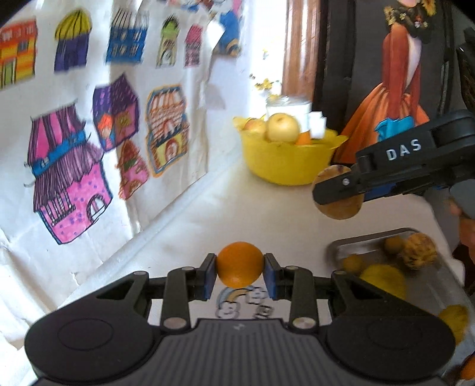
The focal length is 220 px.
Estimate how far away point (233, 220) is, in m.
0.315
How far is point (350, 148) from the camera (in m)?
0.734
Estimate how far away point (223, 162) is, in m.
0.427
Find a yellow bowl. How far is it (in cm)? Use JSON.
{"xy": [282, 164], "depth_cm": 35.2}
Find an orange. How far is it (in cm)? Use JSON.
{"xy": [240, 263], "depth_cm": 13.3}
